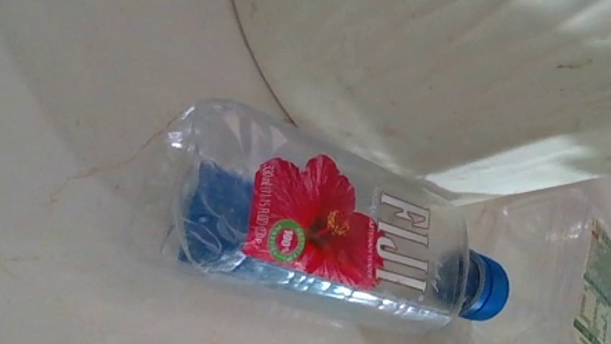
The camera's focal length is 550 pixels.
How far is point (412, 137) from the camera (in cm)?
21.1
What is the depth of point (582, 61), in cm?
15.6
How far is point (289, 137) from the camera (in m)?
0.18
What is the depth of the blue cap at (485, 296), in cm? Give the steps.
True size ≈ 2.7 cm
Edges: (482, 320), (492, 260)
Size in pixels = sqrt((492 - 482)^2 + (320 - 260)^2) = 61 px
Depth = focal length * true size / size in pixels = 550 * 2.7 / 61 = 24.3 cm
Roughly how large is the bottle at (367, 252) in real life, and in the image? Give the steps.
True size ≈ 15.9 cm
Edges: (158, 160), (498, 310)
Size in pixels = sqrt((498 - 158)^2 + (310 - 160)^2) = 372 px
